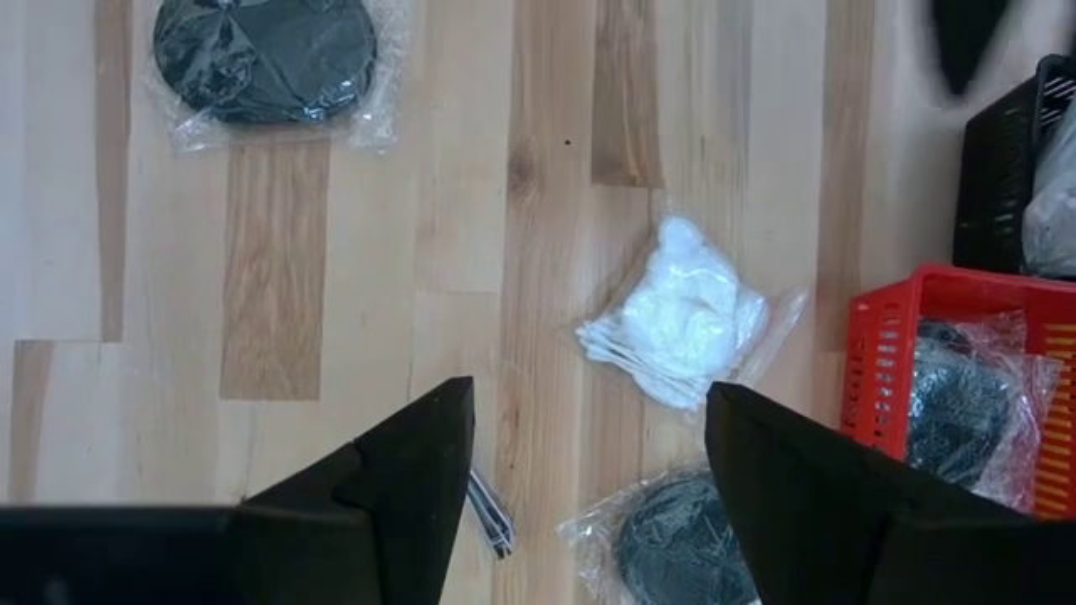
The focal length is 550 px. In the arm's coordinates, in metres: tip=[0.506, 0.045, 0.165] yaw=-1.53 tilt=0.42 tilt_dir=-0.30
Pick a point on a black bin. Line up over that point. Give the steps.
Black bin: at (1006, 168)
Where the gripper would land: (512, 352)
Offset right in the image ≈ 0.251 m
Offset up in the image ≈ 0.097 m
Image right, in the arm's axes = (cos(yaw), sin(yaw)) = (cos(-1.53), sin(-1.53)) = (0.041, -0.999)
Image up, in the arm's axes = (-sin(yaw), cos(yaw)) = (0.999, 0.041)
Move = offset right * image right + offset up * image up = 0.251 * (0.041, -0.999) + 0.097 * (0.999, 0.041) = (0.107, -0.247) m
Goal = tip + move = (0.506, 0.045) + (0.107, -0.247) = (0.613, -0.202) m
Distance to move = sqrt(0.107^2 + (-0.247)^2) = 0.269 m
Already lined up (within 0.02 m)? 0.269 >= 0.02, so no
